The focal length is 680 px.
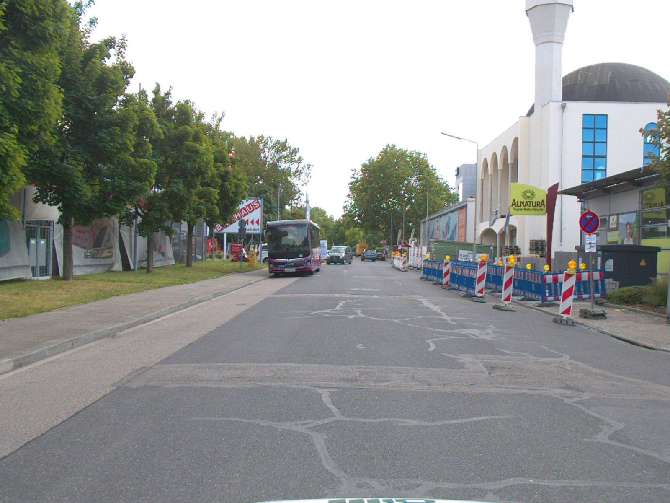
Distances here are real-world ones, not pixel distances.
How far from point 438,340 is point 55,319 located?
25.4ft

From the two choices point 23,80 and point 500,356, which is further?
point 23,80

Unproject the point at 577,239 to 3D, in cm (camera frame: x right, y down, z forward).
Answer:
(1711, -83, 4752)

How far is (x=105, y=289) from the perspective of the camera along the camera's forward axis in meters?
21.5

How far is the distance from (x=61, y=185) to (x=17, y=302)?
6.23 m

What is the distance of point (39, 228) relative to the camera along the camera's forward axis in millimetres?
26303

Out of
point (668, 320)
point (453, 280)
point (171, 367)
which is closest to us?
point (171, 367)

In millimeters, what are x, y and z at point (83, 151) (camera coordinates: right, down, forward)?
(-8083, -3049, 21815)

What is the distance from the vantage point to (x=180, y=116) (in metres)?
32.3

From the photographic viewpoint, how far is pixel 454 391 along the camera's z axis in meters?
7.57

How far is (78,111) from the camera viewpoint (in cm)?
2153

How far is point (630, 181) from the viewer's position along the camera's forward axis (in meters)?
30.9

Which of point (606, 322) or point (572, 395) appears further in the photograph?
point (606, 322)

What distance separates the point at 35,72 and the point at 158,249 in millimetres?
28205

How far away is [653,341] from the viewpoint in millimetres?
13763

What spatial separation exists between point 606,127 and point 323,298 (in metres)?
34.5

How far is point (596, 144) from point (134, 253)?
32014mm

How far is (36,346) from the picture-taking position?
10.5 meters

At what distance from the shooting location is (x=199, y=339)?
11.9 meters

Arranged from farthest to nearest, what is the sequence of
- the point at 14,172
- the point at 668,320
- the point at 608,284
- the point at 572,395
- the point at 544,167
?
the point at 544,167 → the point at 608,284 → the point at 668,320 → the point at 14,172 → the point at 572,395

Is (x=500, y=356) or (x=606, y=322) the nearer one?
(x=500, y=356)

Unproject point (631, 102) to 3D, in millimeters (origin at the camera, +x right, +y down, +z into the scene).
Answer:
(20920, -10033, 47328)

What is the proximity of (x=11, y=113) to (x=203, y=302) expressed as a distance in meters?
8.46
